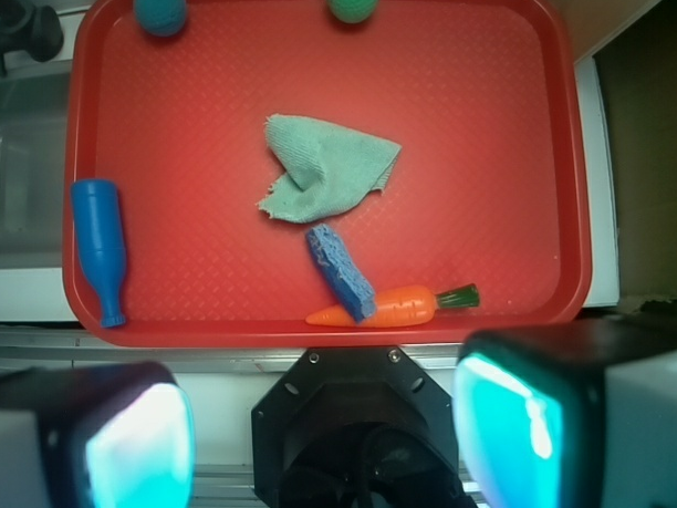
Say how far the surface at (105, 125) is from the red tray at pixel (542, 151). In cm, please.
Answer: 36.1
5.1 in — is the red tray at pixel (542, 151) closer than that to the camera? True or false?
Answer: False.
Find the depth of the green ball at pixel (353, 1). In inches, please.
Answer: 10.7
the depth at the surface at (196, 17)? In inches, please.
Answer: 11.5
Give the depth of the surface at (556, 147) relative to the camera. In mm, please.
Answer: 298
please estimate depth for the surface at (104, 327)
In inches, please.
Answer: 10.3
